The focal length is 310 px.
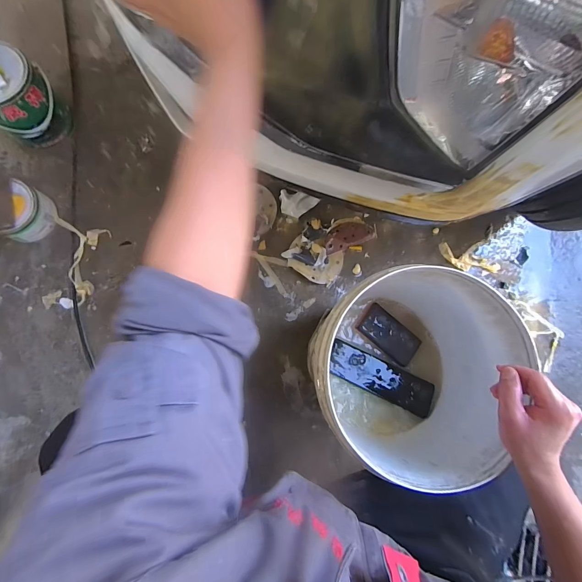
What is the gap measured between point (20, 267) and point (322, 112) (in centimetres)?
83.3

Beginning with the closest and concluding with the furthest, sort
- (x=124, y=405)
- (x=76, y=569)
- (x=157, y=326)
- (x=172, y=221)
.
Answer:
1. (x=76, y=569)
2. (x=124, y=405)
3. (x=157, y=326)
4. (x=172, y=221)

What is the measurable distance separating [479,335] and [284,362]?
432 mm

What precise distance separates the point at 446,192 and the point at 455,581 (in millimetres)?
554

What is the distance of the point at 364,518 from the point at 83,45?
1313 millimetres

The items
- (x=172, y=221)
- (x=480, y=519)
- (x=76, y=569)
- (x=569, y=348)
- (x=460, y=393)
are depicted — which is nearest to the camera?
(x=76, y=569)

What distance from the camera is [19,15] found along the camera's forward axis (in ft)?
2.842

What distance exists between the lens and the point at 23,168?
2.623ft

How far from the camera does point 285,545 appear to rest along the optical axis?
190mm

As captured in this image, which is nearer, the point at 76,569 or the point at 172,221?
the point at 76,569

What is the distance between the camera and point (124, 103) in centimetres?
86.4

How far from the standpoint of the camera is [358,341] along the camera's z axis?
654mm

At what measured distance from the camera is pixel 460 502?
48.6cm

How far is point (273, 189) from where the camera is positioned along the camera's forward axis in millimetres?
829

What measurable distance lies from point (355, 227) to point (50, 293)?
79.2 centimetres

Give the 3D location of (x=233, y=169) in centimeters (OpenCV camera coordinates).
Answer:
(-5.0, -10.7, 27.1)

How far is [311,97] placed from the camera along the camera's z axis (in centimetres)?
36.6

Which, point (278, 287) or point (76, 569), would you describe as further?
point (278, 287)

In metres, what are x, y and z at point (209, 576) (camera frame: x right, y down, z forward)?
(-0.038, 0.133, 0.144)

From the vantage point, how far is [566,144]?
11.71 inches

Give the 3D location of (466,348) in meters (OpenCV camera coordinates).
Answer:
(0.328, 0.108, 0.577)

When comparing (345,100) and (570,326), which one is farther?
(570,326)

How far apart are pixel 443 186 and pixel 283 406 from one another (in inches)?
23.04
